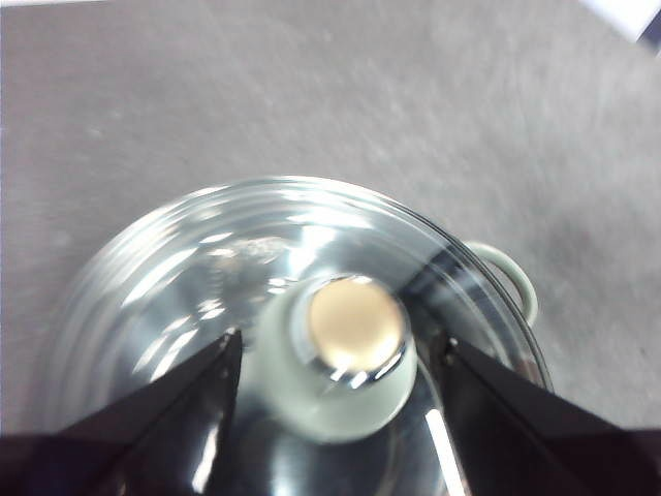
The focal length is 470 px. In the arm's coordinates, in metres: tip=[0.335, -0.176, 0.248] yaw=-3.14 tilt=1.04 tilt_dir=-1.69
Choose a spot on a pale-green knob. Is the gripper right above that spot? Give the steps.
Pale-green knob: at (347, 357)
Spot straight below the gripper: (307, 417)
Error right in the image ≈ 0.011 m
Error up in the image ≈ 0.015 m
Image right, in the arm's axes = (cos(yaw), sin(yaw)) = (cos(-3.14), sin(-3.14)) = (-1.000, -0.002)
Image up, in the arm's axes = (-sin(yaw), cos(yaw)) = (0.002, -1.000)
Move = error right · image right + error up · image up = 0.011 · (-1.000, -0.002) + 0.015 · (0.002, -1.000) = (-0.011, -0.015) m
Target = tip + move = (0.335, -0.176) + (-0.011, -0.015) = (0.324, -0.191) m
Length of the move = √((-0.011)² + (-0.015)²) = 0.019 m
Lined up (within 0.02 m)? 0.019 < 0.02, so yes
